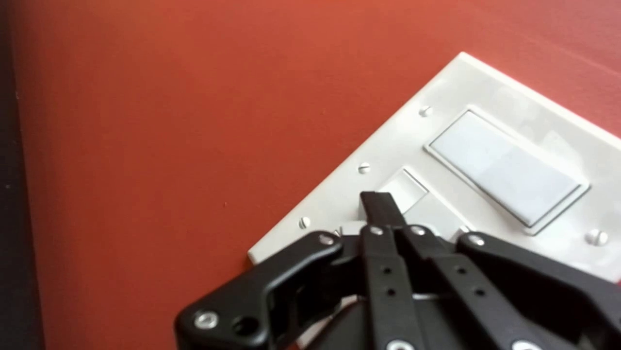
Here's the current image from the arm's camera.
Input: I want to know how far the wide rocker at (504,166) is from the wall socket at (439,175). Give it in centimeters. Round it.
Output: roughly 3 centimeters
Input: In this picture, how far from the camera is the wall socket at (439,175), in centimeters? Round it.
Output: About 17 centimeters.
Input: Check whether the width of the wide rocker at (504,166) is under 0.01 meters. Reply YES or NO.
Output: NO.
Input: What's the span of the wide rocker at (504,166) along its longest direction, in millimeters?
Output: Roughly 64 millimeters at its longest.
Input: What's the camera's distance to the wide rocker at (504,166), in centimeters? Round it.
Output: 16 centimeters, roughly.
